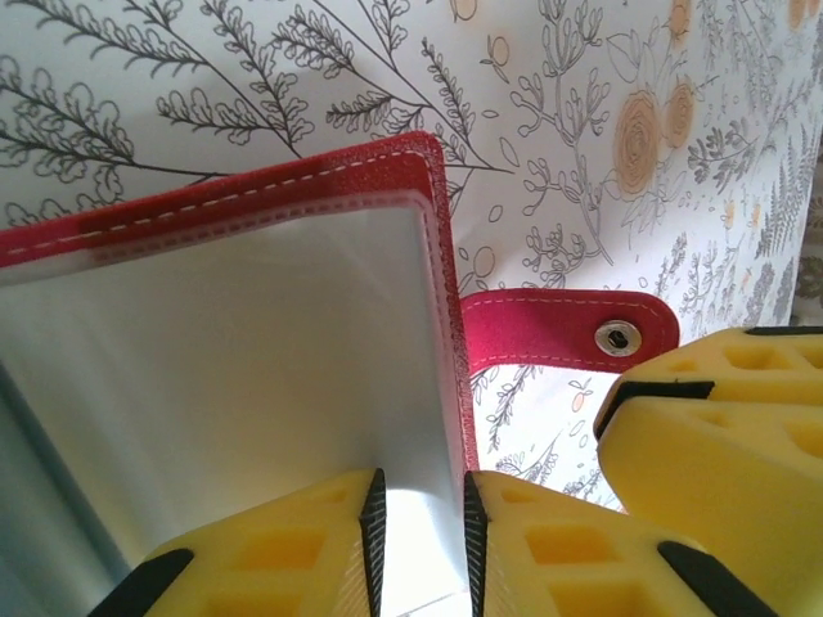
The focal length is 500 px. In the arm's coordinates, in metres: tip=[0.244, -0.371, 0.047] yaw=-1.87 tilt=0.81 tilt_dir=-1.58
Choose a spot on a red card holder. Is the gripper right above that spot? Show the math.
Red card holder: at (226, 343)
Going straight down, the gripper lands at: (377, 464)
Gap right in the picture ≈ -0.026 m
Gap up in the picture ≈ 0.031 m
Picture right, in the arm's axes = (cos(yaw), sin(yaw)) = (cos(-1.87), sin(-1.87)) = (-0.295, -0.956)
Picture up, in the arm's axes = (-sin(yaw), cos(yaw)) = (0.956, -0.295)
Move = gap right * picture right + gap up * picture up = -0.026 * (-0.295, -0.956) + 0.031 * (0.956, -0.295) = (0.037, 0.016) m
Target = tip + move = (0.244, -0.371) + (0.037, 0.016) = (0.281, -0.355) m
Distance to move = sqrt(0.037^2 + 0.016^2) = 0.040 m
Lined up (within 0.02 m)? 0.040 >= 0.02, so no
